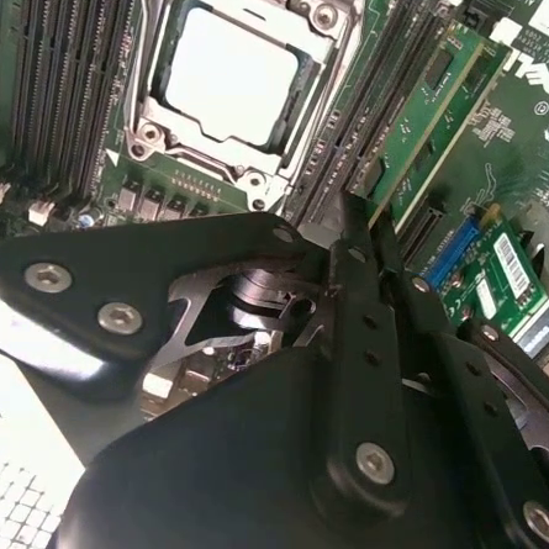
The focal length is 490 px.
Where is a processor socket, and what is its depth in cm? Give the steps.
Location: (244, 49)
Endpoints: (132, 65), (334, 96)
Apparent size = √((334 − 132)² + (96 − 65)²) = 204 px
Physical size ≈ 7.8 cm
Depth = focal length × physical size / apparent size = 490 × 7.8 / 204 = 18.7 cm
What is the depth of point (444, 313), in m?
0.124
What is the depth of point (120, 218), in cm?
22.8
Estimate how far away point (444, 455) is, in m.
0.080
